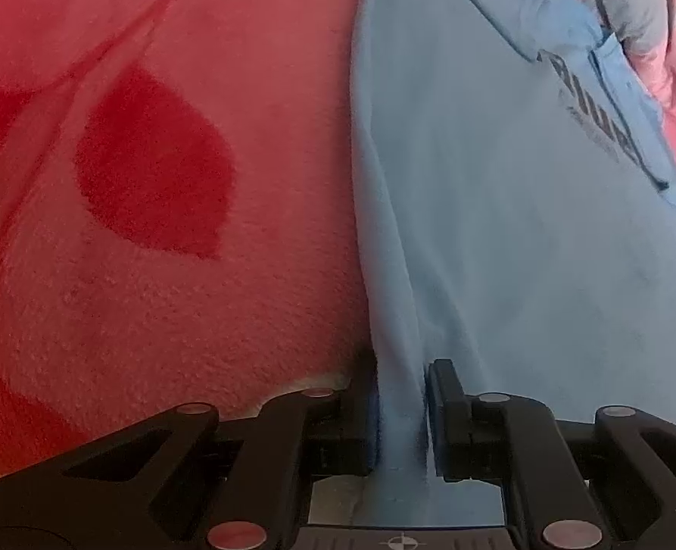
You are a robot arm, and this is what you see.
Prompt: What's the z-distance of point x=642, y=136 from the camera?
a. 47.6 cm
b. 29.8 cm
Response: a. 47.6 cm

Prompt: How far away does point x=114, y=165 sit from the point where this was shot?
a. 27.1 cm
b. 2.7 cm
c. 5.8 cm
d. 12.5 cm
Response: d. 12.5 cm

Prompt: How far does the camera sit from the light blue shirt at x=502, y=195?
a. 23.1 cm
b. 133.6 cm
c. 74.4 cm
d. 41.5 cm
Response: a. 23.1 cm

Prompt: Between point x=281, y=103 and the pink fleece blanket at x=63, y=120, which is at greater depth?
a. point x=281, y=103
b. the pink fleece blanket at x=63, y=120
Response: a. point x=281, y=103

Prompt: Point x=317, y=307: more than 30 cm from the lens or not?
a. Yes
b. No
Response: b. No

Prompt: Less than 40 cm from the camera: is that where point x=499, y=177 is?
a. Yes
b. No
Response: a. Yes

